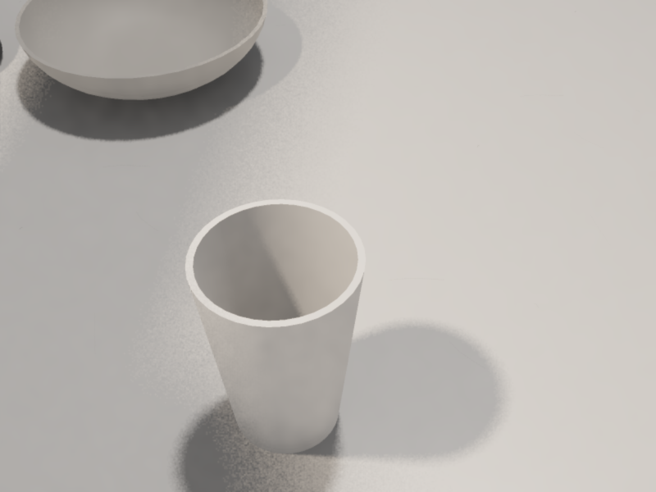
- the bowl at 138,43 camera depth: 0.640 metres
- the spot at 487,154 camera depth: 0.540 metres
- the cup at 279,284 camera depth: 0.378 metres
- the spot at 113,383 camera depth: 0.411 metres
